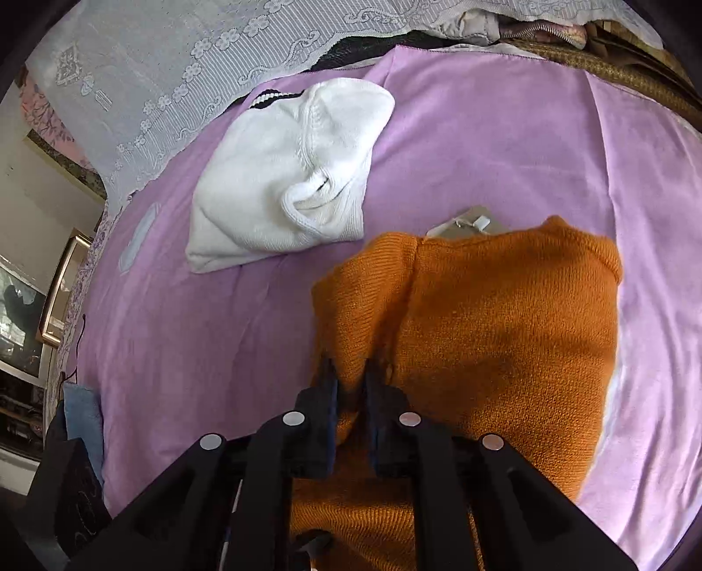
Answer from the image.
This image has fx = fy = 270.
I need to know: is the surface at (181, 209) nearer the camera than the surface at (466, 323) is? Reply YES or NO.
NO.
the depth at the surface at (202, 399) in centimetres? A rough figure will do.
Around 19 centimetres.
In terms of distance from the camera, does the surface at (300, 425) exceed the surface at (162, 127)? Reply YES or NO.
NO.
